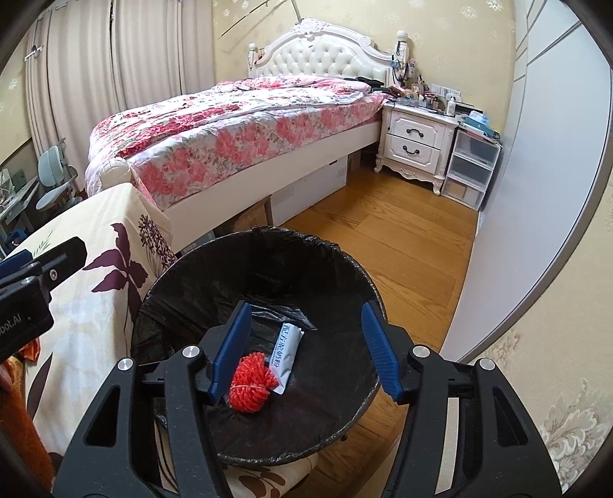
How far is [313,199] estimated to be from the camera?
4.435 ft

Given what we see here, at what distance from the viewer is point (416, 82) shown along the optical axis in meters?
1.42

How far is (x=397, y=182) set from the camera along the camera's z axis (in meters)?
1.62

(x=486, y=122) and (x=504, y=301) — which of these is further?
(x=486, y=122)

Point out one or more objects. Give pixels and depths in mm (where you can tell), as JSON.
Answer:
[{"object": "white sachet", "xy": [287, 350], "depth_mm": 281}, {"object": "red mesh ball", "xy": [251, 383]}, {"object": "black-lined bin", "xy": [199, 275], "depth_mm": 294}]

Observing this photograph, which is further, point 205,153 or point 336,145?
point 336,145

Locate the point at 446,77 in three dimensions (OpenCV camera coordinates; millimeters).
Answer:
(1101, -1347, 1261)

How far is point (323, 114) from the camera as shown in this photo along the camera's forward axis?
1.01 metres

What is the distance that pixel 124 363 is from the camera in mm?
57

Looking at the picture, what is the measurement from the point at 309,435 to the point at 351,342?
0.11 meters

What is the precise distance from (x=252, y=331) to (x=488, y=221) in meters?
1.23

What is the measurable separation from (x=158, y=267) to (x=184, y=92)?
10.060 ft

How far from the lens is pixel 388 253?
1.09 m

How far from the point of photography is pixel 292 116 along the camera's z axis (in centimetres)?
87.2

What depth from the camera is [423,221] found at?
1280mm

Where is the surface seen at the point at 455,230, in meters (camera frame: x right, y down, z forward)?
(0.887, -0.101, 1.216)

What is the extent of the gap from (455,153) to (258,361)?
166.0 centimetres

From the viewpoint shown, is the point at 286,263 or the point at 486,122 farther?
the point at 486,122
